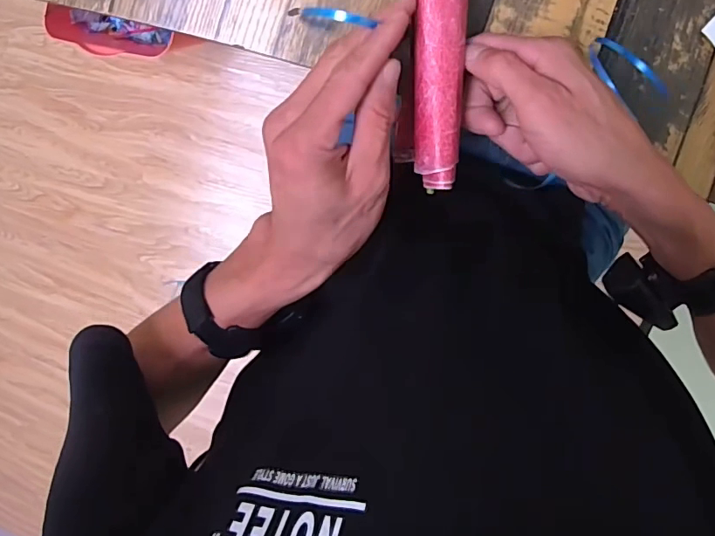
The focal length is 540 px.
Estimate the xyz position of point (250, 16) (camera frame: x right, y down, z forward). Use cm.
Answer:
(-7.3, -15.5, 31.1)

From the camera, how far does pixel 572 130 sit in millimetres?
248

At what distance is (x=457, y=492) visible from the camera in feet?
1.02

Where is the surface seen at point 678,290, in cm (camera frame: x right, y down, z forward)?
(21.0, 1.9, 31.1)

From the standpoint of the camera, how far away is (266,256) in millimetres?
311

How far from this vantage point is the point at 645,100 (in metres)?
0.32

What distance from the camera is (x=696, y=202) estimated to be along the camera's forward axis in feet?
0.86

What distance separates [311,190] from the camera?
0.26 m

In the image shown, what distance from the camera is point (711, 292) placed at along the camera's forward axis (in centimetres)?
28.9

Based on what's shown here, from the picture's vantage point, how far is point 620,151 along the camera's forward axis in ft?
0.81

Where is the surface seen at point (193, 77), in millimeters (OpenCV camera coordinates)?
(-358, -383, 1047)

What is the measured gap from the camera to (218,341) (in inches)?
13.42
